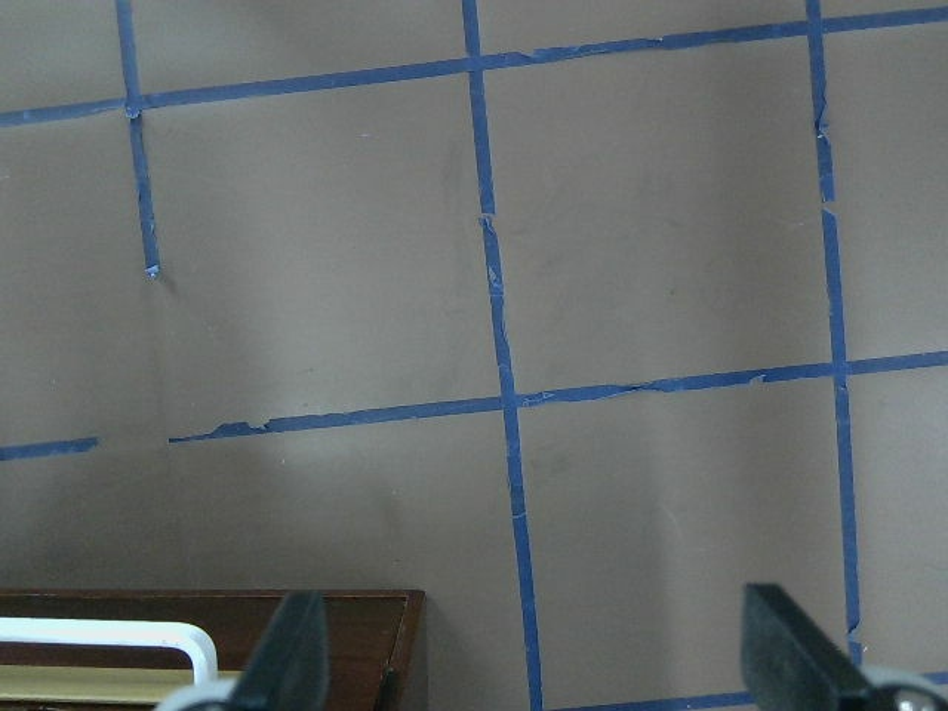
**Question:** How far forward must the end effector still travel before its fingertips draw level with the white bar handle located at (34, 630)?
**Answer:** 0.180 m

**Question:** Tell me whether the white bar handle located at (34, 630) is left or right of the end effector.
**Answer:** Left

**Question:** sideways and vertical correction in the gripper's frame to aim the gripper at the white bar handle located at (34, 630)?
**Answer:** Left 0.239 m; down 0.099 m

